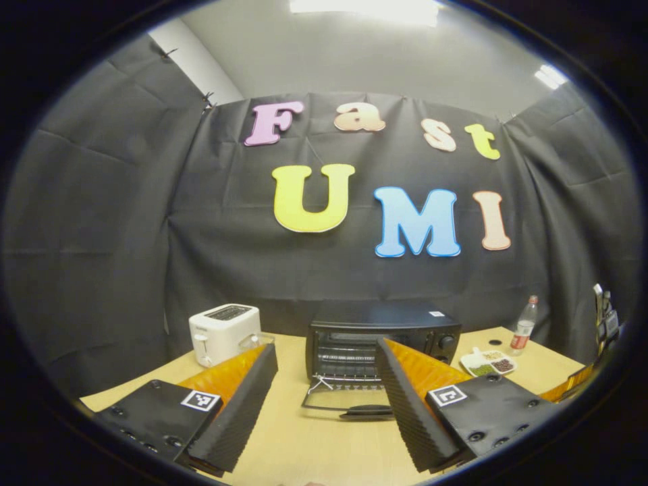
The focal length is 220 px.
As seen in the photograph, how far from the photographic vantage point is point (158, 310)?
2.519 feet

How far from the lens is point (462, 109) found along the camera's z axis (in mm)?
1005

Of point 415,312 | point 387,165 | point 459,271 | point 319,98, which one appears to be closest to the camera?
point 415,312

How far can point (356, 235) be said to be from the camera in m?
0.892

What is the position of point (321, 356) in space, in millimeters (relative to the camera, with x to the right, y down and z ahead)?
(-5, 384, 566)

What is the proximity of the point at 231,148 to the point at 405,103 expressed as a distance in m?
1.120

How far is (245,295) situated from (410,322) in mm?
686

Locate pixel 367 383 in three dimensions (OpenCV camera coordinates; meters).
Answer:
(0.120, 0.427, 0.455)

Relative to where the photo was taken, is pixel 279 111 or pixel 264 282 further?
pixel 279 111

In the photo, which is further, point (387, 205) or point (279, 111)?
point (279, 111)

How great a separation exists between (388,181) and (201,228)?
2.973 feet

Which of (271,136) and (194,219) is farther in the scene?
(271,136)

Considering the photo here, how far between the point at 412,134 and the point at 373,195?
515mm

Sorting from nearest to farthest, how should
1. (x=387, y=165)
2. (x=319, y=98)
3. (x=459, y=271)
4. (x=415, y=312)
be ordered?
(x=415, y=312), (x=459, y=271), (x=387, y=165), (x=319, y=98)

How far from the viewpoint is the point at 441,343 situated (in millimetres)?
413

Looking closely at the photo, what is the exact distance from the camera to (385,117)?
3.352ft

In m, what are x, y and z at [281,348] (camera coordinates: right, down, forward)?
(-0.156, 0.442, 0.698)

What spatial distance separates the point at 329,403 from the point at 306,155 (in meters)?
1.110

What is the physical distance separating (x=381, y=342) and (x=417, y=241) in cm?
81.8

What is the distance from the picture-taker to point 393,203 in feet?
2.951

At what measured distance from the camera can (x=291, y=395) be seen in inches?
16.40

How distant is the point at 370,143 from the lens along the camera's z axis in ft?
3.212

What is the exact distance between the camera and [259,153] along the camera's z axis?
0.994 metres
